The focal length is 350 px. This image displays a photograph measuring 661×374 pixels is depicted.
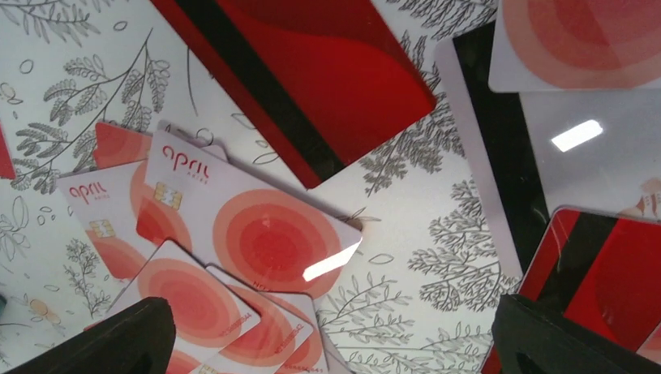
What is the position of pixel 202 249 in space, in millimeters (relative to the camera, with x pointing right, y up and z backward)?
(-55, -27, -148)

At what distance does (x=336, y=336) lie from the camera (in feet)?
0.52

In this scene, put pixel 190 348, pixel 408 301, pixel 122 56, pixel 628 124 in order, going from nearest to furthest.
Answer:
pixel 628 124 → pixel 122 56 → pixel 408 301 → pixel 190 348

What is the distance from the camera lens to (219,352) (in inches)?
6.91

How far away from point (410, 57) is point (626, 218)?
0.08 metres

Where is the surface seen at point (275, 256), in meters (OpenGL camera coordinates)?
(-0.022, -0.028, -0.141)

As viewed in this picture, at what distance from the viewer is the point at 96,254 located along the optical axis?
16.9 cm

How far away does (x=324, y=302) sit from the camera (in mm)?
151

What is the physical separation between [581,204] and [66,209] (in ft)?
0.68

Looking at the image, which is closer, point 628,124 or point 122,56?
point 628,124

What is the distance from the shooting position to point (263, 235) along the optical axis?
5.41 inches

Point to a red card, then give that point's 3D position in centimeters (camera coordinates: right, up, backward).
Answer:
[309, 66], at (-0.7, 3.7, -10.8)

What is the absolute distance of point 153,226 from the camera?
5.84 inches

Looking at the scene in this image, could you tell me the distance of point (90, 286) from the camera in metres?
0.18

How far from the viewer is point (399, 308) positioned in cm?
14.3

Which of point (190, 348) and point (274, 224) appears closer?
point (274, 224)

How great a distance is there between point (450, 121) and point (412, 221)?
0.04 metres

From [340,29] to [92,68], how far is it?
0.09 m
